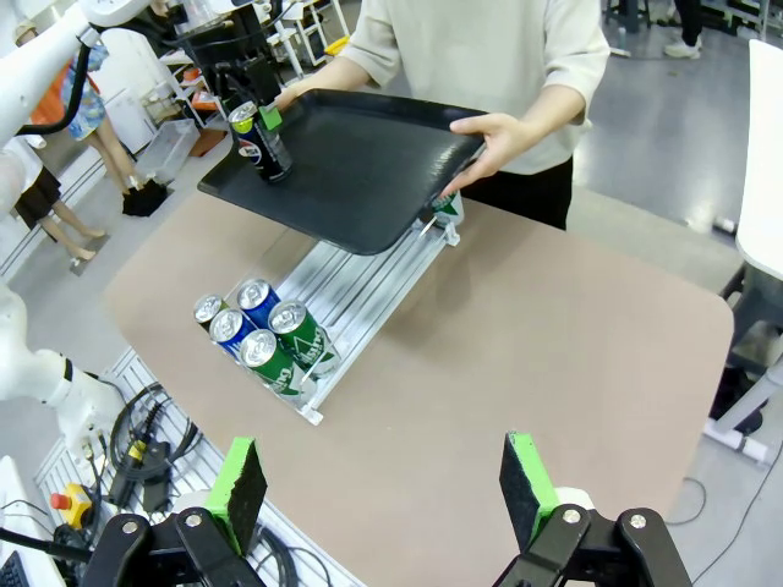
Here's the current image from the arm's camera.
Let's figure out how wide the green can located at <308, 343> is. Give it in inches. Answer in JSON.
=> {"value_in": 2.0}
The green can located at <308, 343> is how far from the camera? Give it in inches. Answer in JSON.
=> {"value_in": 22.0}
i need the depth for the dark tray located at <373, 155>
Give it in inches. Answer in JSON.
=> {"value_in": 23.7}
